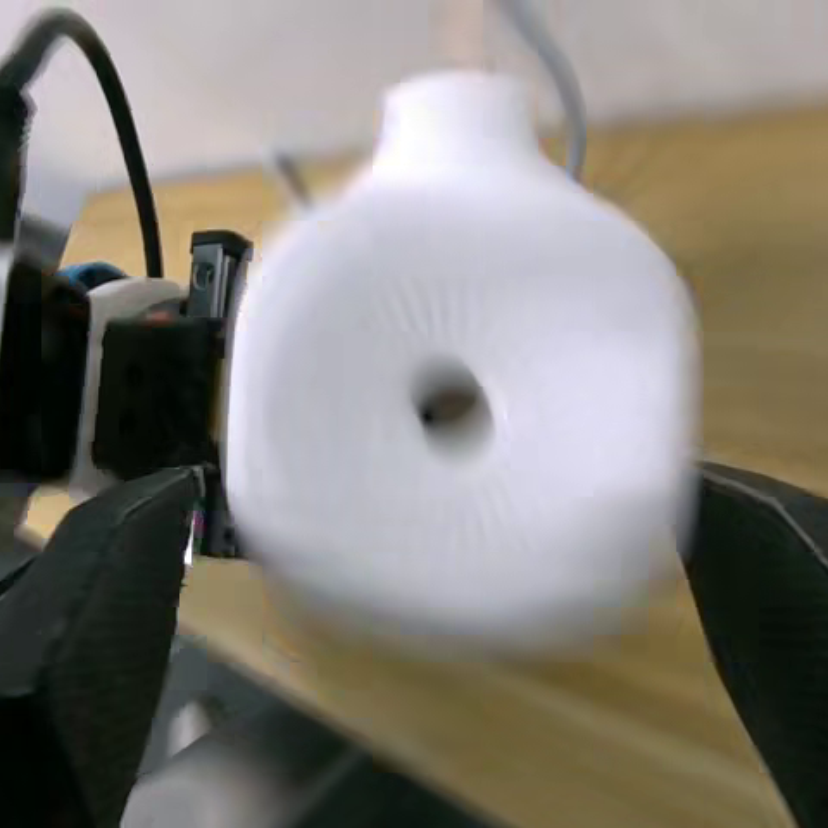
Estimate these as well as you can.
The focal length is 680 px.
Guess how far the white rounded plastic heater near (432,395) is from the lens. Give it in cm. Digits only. 8.5
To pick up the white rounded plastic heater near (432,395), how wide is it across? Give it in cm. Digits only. 5.7
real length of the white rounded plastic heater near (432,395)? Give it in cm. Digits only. 8.2
